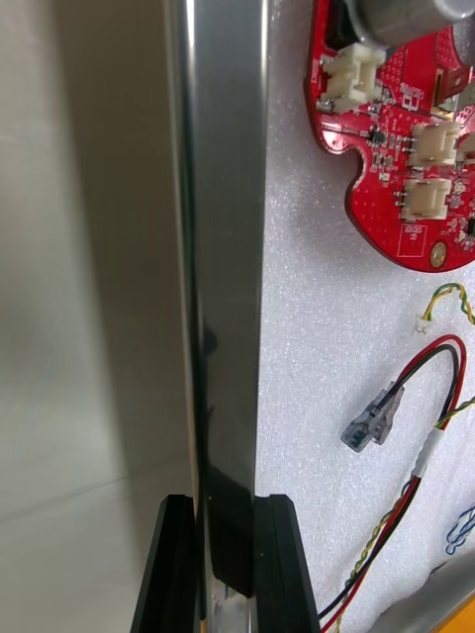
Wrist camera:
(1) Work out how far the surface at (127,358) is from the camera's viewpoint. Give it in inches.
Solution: 4.0
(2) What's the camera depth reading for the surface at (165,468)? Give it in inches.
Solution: 4.9
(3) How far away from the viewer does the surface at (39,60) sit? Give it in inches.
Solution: 2.7
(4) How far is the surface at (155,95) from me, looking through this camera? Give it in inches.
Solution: 3.1
